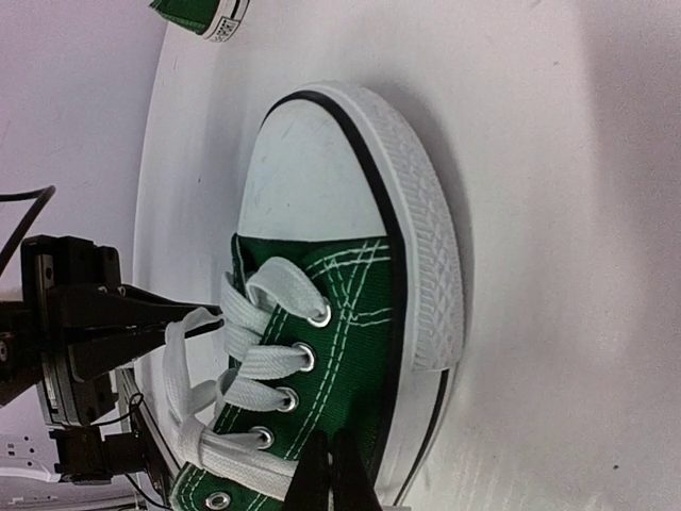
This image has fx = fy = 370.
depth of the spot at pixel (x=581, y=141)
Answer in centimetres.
8.0 centimetres or so.
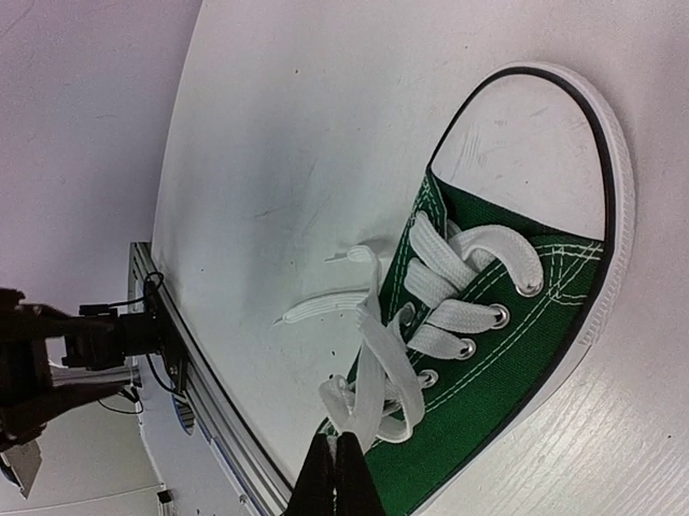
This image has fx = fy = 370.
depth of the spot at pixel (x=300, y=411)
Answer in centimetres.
27.4 centimetres or so.
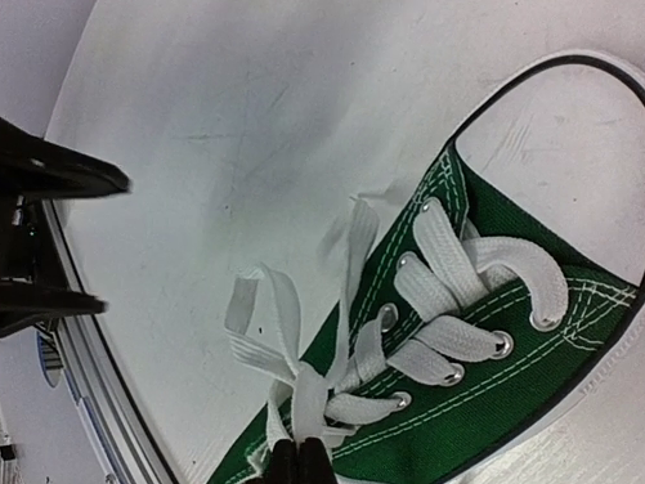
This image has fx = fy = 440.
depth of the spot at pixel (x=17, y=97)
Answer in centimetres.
47.2 centimetres or so.
